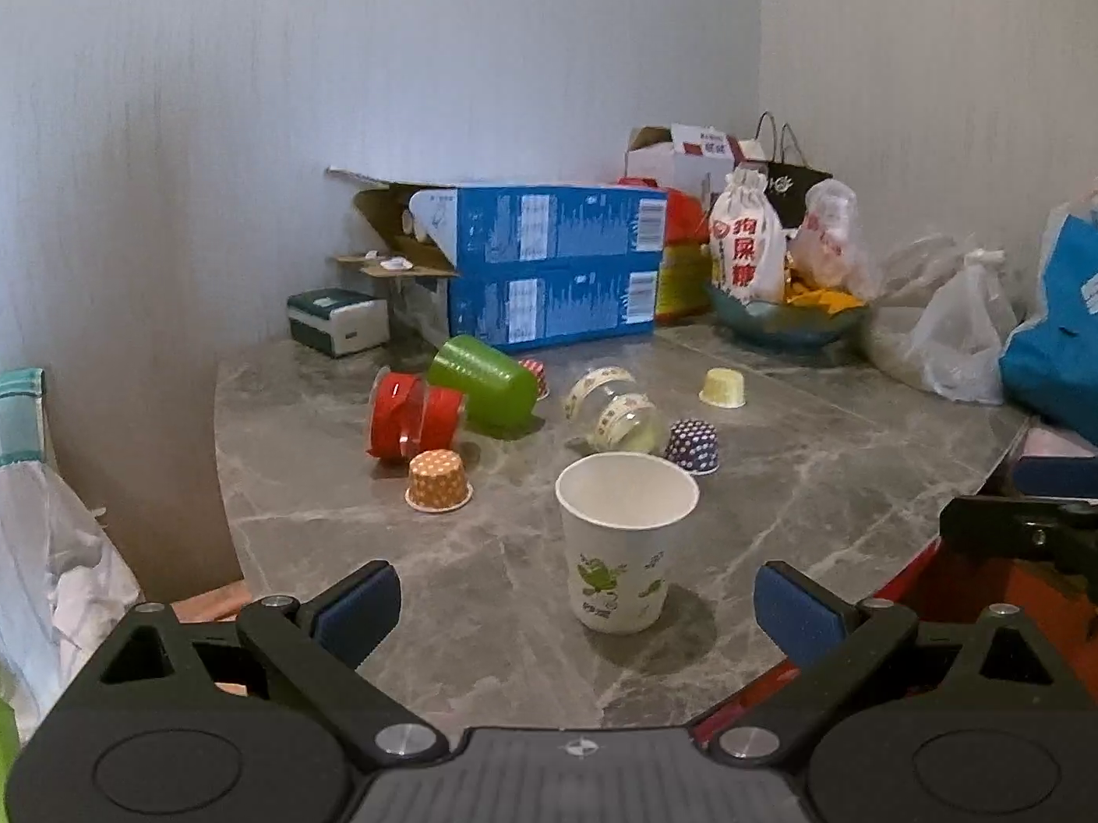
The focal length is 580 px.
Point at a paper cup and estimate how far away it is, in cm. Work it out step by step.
Pixel: (625, 506)
Endpoints: (583, 624), (639, 453)
Apparent span = √((639 - 583)² + (624 - 453)²) = 180 px
True span ≈ 9.5 cm
Depth = focal length × true span / apparent span = 580 × 9.5 / 180 = 30.6 cm
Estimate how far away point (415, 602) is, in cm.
30.9
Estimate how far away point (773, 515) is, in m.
0.399
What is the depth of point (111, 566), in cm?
54.8
